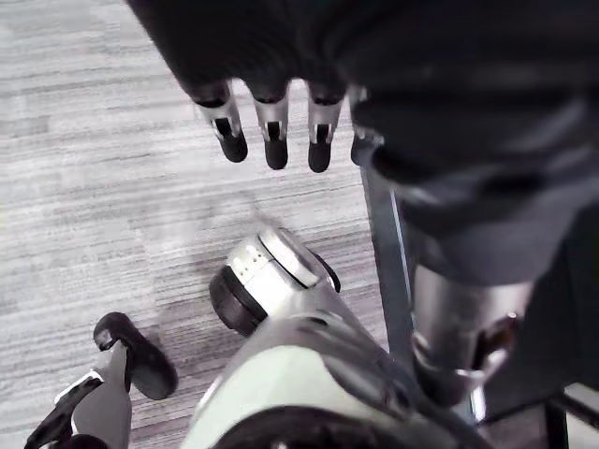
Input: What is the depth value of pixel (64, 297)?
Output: 519 mm
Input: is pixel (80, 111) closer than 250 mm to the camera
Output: no
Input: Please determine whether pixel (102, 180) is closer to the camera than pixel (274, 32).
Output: no
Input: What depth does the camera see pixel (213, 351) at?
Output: 563 mm
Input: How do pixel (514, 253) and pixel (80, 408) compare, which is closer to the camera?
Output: pixel (514, 253)
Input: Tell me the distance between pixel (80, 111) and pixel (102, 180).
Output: 132 mm
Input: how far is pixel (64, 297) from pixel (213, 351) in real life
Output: 288 mm
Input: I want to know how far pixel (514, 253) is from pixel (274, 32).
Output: 76 mm
